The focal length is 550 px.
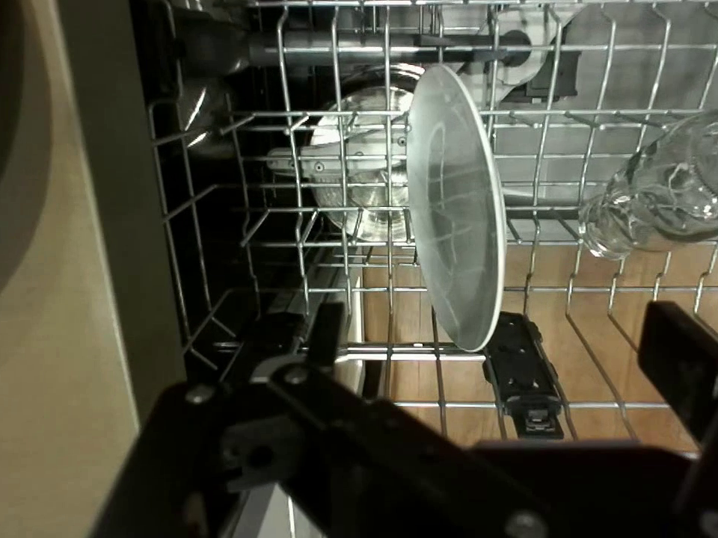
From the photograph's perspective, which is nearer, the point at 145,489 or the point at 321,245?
the point at 145,489

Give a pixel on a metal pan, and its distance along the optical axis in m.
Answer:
(361, 149), 0.494 m

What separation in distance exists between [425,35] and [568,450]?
0.392 metres

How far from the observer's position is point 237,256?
514 mm

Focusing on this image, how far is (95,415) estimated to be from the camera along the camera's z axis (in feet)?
0.647

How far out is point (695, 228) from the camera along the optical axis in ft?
1.089

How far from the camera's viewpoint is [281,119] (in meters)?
0.521

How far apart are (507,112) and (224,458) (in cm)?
39.2

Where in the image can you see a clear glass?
(691, 180)

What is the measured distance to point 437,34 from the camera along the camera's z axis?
42.7 cm

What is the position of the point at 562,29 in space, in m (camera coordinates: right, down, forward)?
(0.167, -0.197, 0.441)

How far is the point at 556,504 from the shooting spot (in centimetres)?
8.1

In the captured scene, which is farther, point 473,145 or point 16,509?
point 473,145

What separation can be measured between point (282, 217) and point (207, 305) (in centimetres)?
10.1

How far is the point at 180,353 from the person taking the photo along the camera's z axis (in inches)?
8.95

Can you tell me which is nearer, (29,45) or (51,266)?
(29,45)

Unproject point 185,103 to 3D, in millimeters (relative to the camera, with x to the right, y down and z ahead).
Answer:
(-125, -120, 408)

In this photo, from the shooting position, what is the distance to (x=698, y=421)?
12.7 cm
